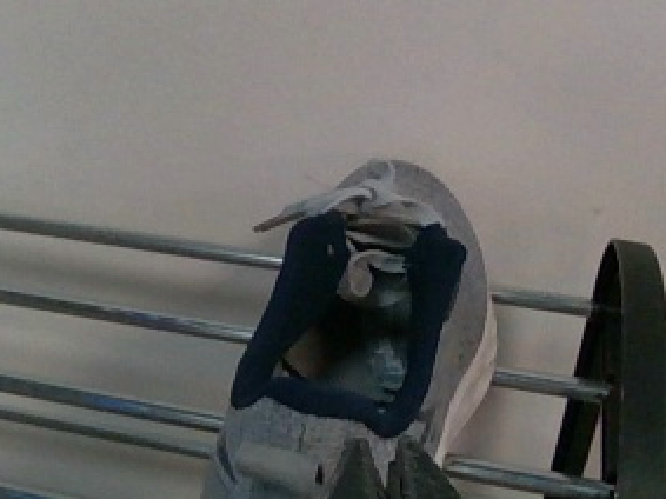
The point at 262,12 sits 45.1 centimetres from the camera.
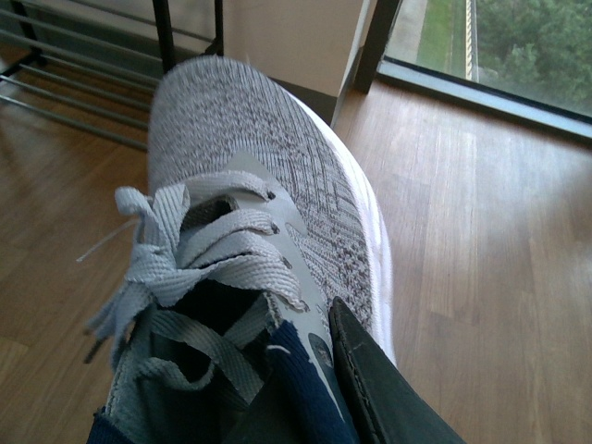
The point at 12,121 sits 80.7 centimetres from the camera.
